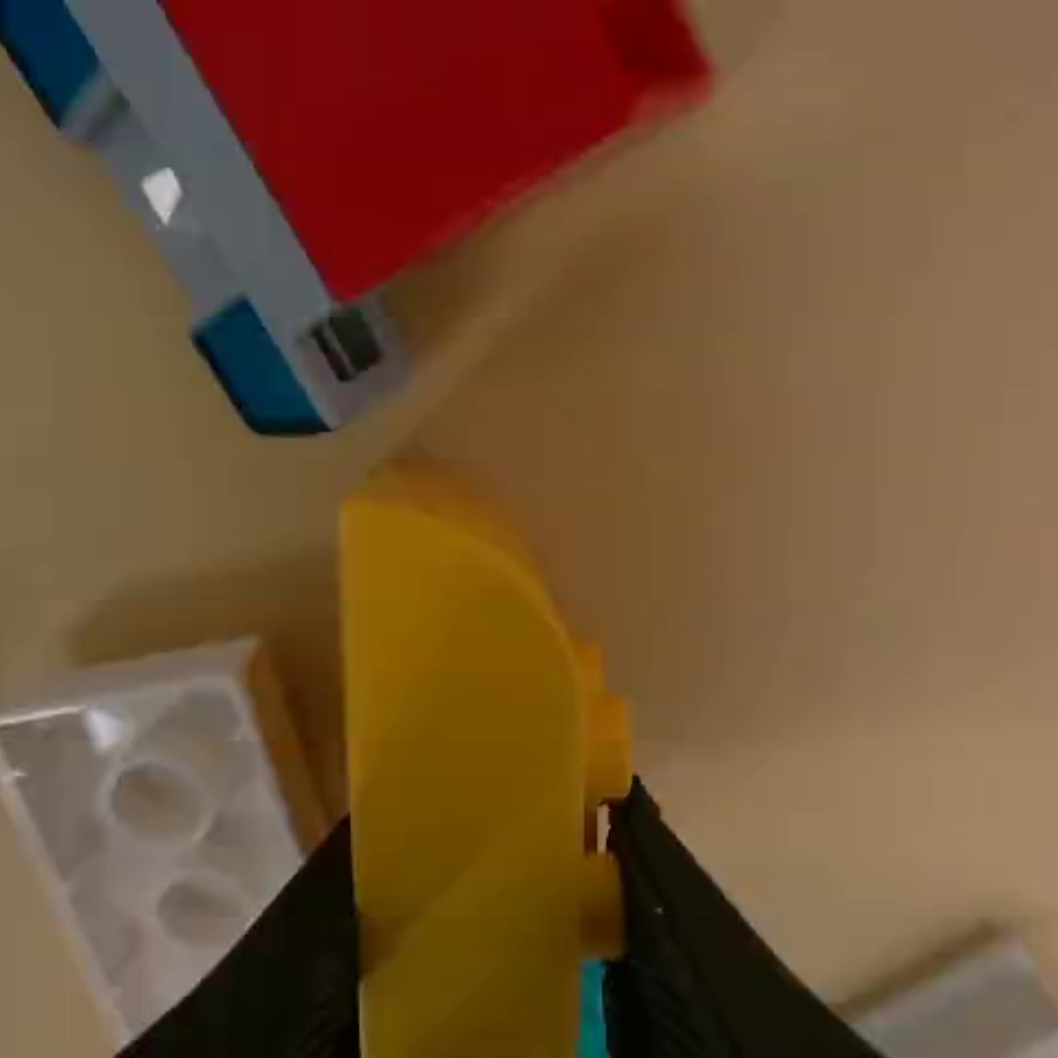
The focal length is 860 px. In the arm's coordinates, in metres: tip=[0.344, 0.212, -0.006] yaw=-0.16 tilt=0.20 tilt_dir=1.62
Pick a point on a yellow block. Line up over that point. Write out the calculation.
Yellow block: at (461, 750)
Where the gripper would land: (497, 849)
Error right in the image ≈ -0.002 m
Error up in the image ≈ 0.024 m
Image right, in the arm's axes = (cos(yaw), sin(yaw)) = (cos(-0.16), sin(-0.16)) = (0.987, -0.159)
Image up, in the arm's axes = (-sin(yaw), cos(yaw)) = (0.159, 0.987)
Move = error right · image right + error up · image up = -0.002 · (0.987, -0.159) + 0.024 · (0.159, 0.987) = (0.002, 0.024) m
New position = tip + move = (0.344, 0.212) + (0.002, 0.024) = (0.346, 0.236) m
Distance to move = √(0.002² + 0.024²) = 0.024 m
Lined up to begin with (within 0.02 m)? 0.024 ≥ 0.02, so no
